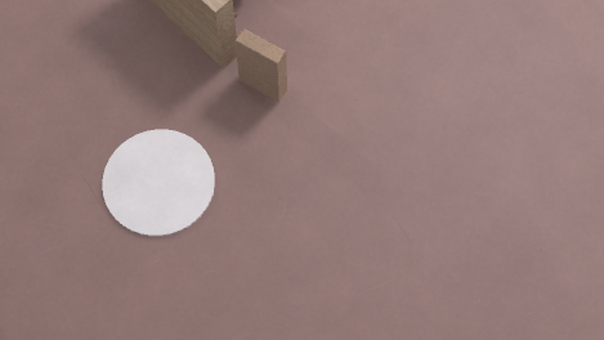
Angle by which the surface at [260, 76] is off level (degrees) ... 90
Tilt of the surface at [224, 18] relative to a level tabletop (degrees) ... 90
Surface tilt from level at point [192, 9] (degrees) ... 90
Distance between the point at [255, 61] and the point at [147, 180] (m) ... 0.150
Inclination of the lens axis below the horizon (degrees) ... 70
